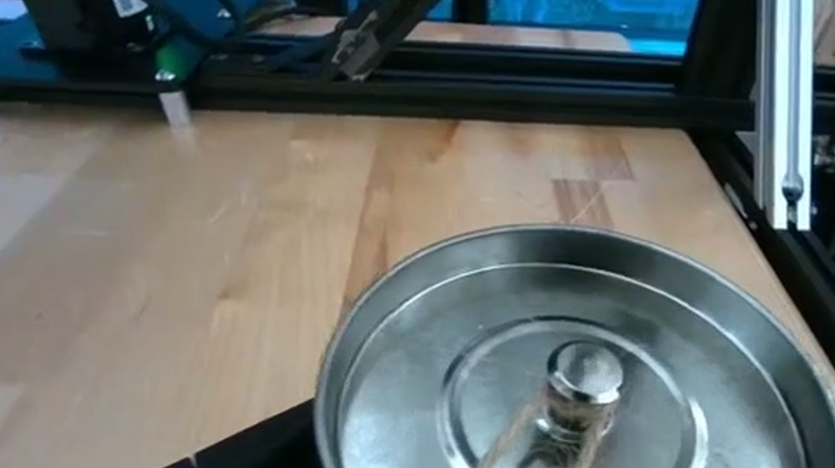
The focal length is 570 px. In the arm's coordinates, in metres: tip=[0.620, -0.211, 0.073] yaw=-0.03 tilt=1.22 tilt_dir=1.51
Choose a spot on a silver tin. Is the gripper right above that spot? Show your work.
Silver tin: pixel (579, 426)
Going straight down, the gripper lands at: (549, 416)
Error right in the image ≈ 0.001 m
Error up in the image ≈ -0.018 m
Image right, in the arm's axes = (cos(yaw), sin(yaw)) = (cos(-0.03), sin(-0.03)) = (1.000, -0.030)
Image up, in the arm's axes = (-sin(yaw), cos(yaw)) = (0.030, 1.000)
Move = error right × image right + error up × image up = 0.001 × (1.000, -0.030) + (-0.018) × (0.030, 1.000) = (0.000, -0.018) m
Goal = tip + move = (0.620, -0.211) + (0.000, -0.018) = (0.620, -0.229) m
Distance to move = √(0.000² + (-0.018)²) = 0.018 m
Lined up (within 0.02 m)? 0.018 < 0.02, so yes
